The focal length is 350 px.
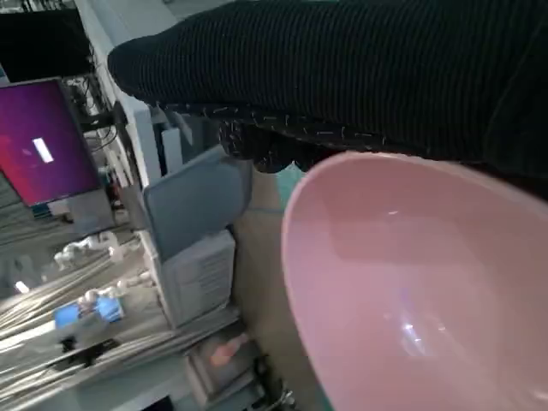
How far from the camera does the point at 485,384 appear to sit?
0.19 meters

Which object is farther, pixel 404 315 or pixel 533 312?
pixel 404 315

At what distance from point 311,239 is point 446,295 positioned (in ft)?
0.28

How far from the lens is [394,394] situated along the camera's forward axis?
21.4 centimetres

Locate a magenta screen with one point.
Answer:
(46, 145)

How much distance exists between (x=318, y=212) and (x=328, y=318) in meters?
0.08

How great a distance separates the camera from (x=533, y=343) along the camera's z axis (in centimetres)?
16.4

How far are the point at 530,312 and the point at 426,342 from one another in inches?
2.75

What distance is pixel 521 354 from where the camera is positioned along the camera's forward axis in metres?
0.17

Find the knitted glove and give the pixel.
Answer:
[342, 76]

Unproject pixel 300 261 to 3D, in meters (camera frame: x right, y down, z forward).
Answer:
(0.018, 0.036, 0.218)

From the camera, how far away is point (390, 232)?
20.1 centimetres

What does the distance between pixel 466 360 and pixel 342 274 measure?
85mm

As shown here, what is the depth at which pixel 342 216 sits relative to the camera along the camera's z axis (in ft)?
0.65

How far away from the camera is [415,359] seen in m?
0.22

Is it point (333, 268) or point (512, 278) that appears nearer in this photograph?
point (512, 278)

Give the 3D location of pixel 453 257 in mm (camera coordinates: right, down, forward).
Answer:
(99, 29, 188)

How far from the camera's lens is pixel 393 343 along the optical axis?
0.739 ft
